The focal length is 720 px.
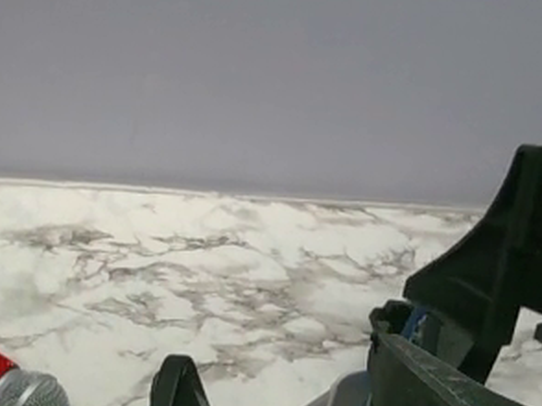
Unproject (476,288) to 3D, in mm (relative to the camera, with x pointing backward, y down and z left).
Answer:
(-387, 45, -107)

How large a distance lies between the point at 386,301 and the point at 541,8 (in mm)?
350

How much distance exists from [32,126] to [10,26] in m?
0.104

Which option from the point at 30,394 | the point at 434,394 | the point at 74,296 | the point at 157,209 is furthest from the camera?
the point at 157,209

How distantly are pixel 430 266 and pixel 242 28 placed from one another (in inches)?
14.54

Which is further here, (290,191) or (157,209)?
(290,191)

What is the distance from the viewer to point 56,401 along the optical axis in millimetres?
489

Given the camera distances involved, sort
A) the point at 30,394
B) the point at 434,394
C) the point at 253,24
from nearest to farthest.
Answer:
the point at 434,394, the point at 30,394, the point at 253,24

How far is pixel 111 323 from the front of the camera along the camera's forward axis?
61.2 cm

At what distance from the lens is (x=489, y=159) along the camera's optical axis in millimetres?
934

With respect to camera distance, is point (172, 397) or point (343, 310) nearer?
point (172, 397)

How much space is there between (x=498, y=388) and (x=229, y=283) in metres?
0.281

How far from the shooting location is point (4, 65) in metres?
0.648

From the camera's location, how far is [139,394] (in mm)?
564

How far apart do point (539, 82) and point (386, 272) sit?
11.34 inches

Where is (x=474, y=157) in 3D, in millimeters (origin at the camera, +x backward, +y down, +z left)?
(-923, -53, -248)

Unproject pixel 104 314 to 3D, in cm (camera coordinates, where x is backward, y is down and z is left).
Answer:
(-61.7, 9.8, 14.6)

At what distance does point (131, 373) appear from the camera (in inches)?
22.74

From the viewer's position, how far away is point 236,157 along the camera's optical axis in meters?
0.802

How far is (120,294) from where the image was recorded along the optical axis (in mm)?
642

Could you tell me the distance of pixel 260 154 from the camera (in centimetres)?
80.8

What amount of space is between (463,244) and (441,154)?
519mm
